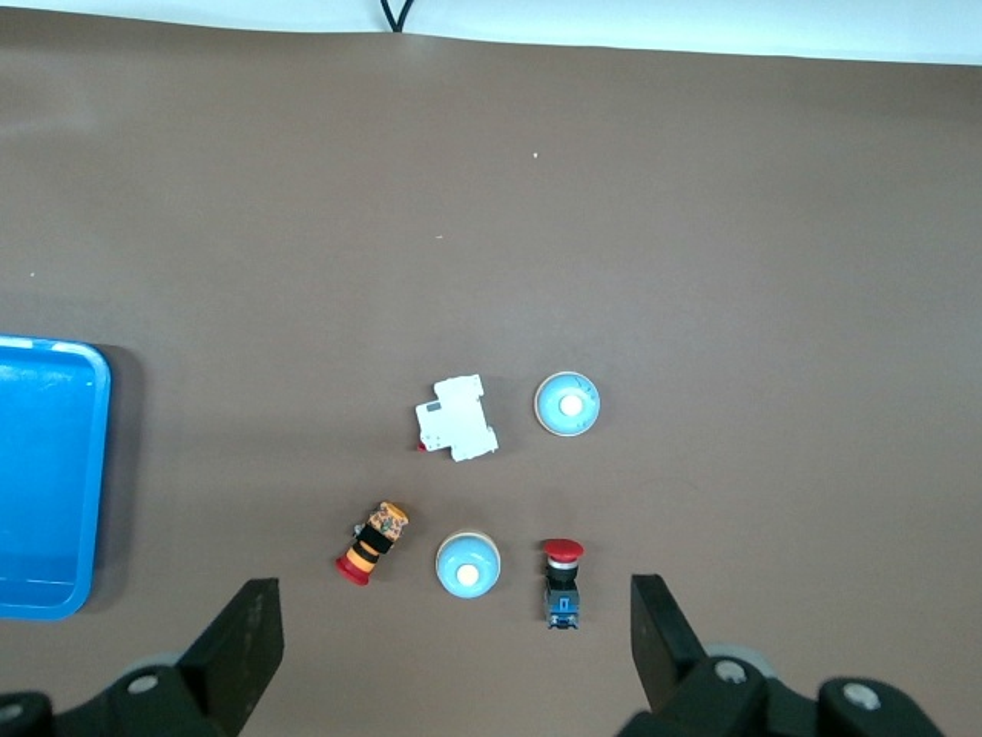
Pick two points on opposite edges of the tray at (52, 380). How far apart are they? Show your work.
True span ≈ 25.9 cm
Edge pixels: (55, 340), (55, 618)
Span in pixels = 618 - 340 = 278 px
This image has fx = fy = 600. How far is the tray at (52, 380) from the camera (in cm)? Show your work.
Distance = focal length * true span / span in pixels = 600 * 25.9 / 278 = 55.9 cm
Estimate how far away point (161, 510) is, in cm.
58.5
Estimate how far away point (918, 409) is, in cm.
60.6
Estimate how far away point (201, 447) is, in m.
0.587
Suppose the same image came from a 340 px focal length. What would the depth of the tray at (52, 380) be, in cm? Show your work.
Distance = focal length * true span / span in pixels = 340 * 25.9 / 278 = 31.7 cm
